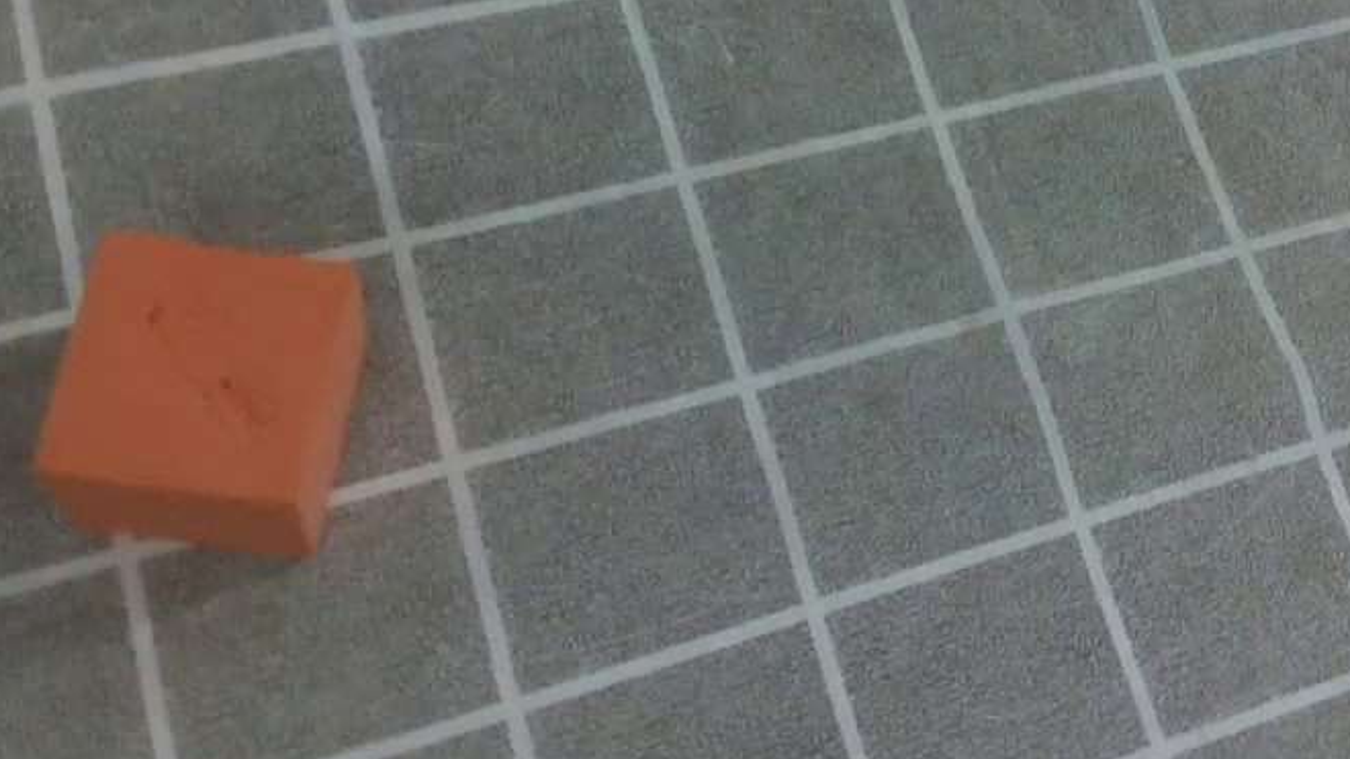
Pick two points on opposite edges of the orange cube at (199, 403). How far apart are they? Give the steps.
Physical size ≈ 4.5 cm
Edges: (178, 543), (223, 248)
Size in pixels = √((223 - 178)² + (543 - 248)²) = 298 px
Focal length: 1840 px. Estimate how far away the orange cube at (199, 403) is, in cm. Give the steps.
Depth = focal length · physical size / size in pixels = 1840 · 4.5 / 298 = 27.8 cm
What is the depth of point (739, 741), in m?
0.288
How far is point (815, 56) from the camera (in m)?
0.342
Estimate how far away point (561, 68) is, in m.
0.329
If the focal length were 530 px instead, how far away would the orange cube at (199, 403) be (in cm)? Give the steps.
Depth = focal length · physical size / size in pixels = 530 · 4.5 / 298 = 8.0 cm
